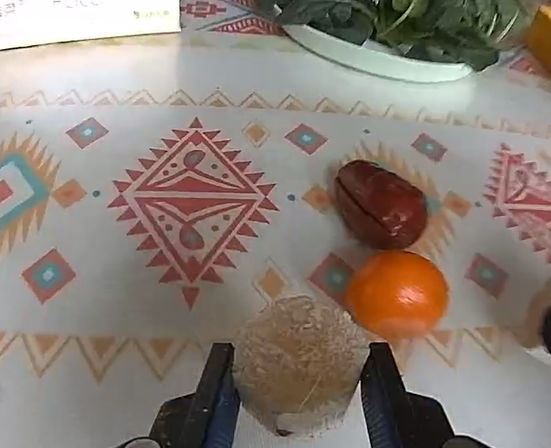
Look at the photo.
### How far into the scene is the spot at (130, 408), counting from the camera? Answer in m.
Approximately 0.14 m.

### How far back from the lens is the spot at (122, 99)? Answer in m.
It's 0.26 m away.

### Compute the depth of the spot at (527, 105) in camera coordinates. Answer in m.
The depth is 0.32 m.

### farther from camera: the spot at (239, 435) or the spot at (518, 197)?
The spot at (518, 197) is deeper.

